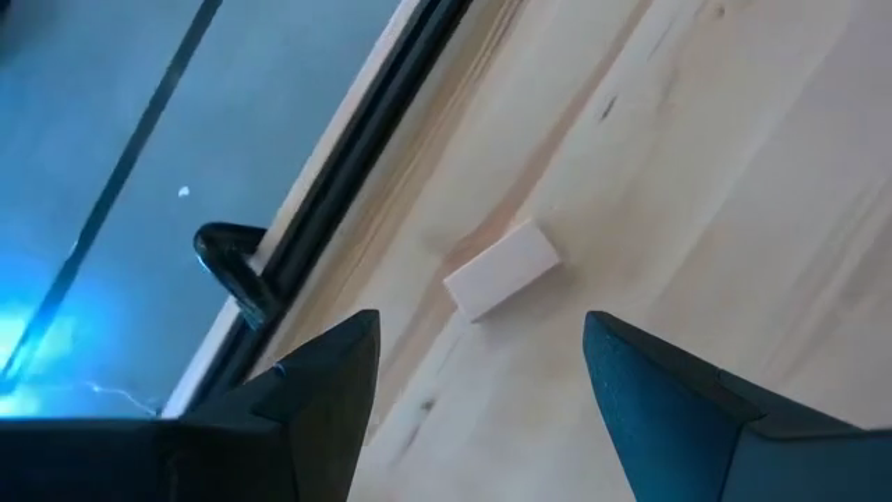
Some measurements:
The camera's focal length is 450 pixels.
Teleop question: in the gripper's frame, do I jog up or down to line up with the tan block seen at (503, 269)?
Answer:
down
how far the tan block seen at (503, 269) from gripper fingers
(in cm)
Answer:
13.8
